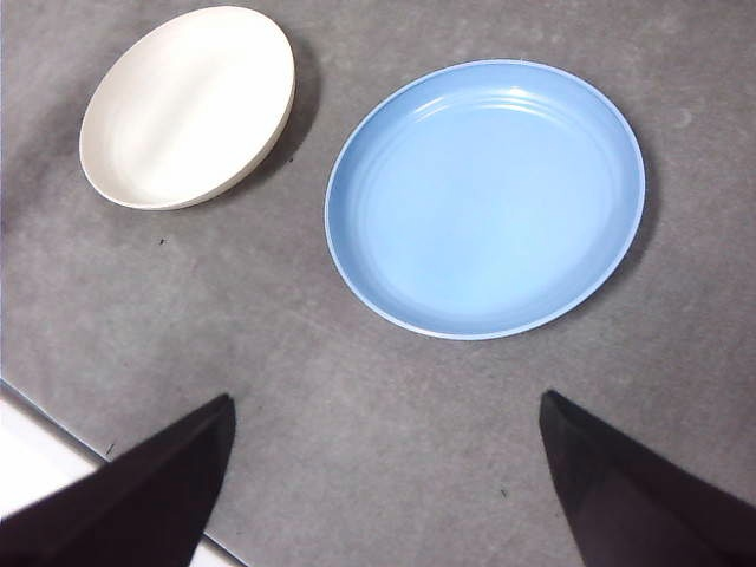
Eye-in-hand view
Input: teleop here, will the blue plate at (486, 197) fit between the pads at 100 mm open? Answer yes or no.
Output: no
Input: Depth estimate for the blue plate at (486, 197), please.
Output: about 357 mm
